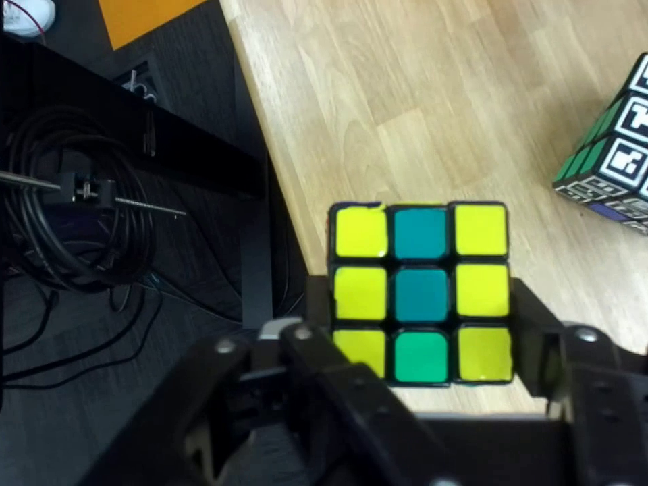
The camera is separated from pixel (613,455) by 76 millimetres.
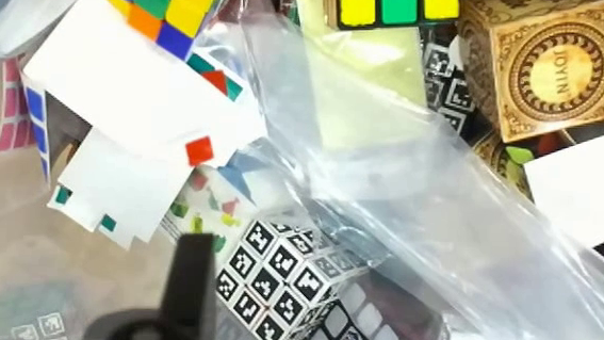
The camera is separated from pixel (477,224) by 396 millimetres.
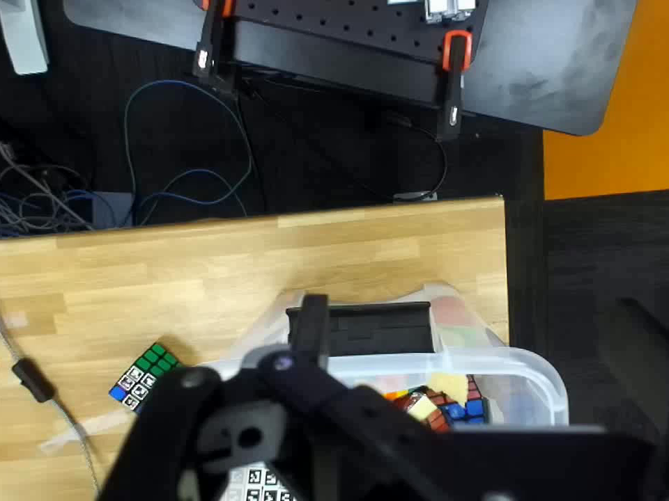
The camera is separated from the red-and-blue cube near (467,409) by 511 millimetres.
